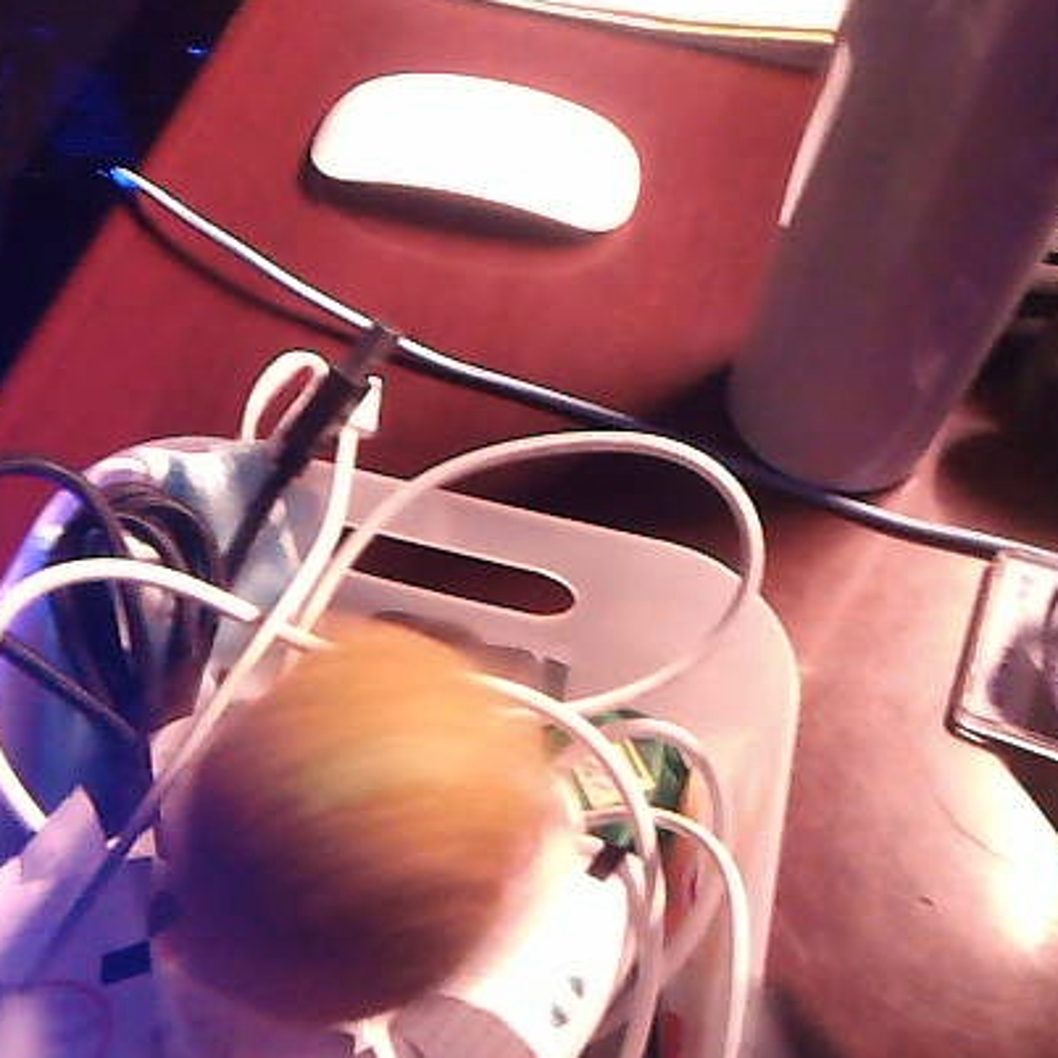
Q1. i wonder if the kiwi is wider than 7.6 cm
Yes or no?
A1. no

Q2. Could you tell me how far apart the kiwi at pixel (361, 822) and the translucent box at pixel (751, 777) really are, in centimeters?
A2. 7.9 cm

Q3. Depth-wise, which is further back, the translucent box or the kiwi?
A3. the translucent box

